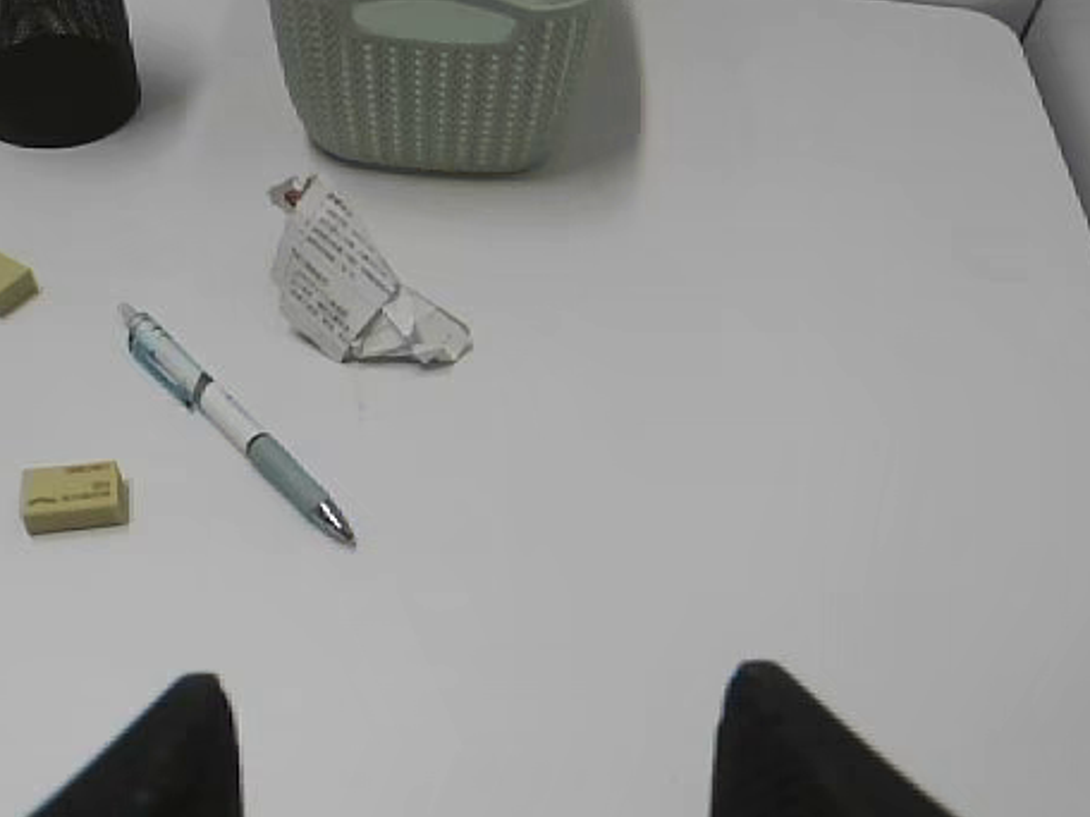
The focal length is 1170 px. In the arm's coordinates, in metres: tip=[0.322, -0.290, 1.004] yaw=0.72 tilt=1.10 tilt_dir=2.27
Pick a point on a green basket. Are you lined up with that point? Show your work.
Green basket: pixel (433, 72)
Going straight down, the gripper lands: below the picture
Error right in the picture ~ -0.006 m
Error up in the picture ~ 0.389 m
Picture right, in the arm's axes = (cos(yaw), sin(yaw)) = (cos(0.72), sin(0.72)) = (0.752, 0.659)
Picture up, in the arm's axes = (-sin(yaw), cos(yaw)) = (-0.659, 0.752)
Move = error right * picture right + error up * picture up = -0.006 * (0.752, 0.659) + 0.389 * (-0.659, 0.752) = (-0.261, 0.289) m
Goal = tip + move = (0.322, -0.290) + (-0.261, 0.289) = (0.061, -0.001) m
Length of the move = sqrt((-0.261)**2 + 0.289**2) = 0.389 m
Lined up (within 0.02 m)? 0.389 >= 0.02, so no
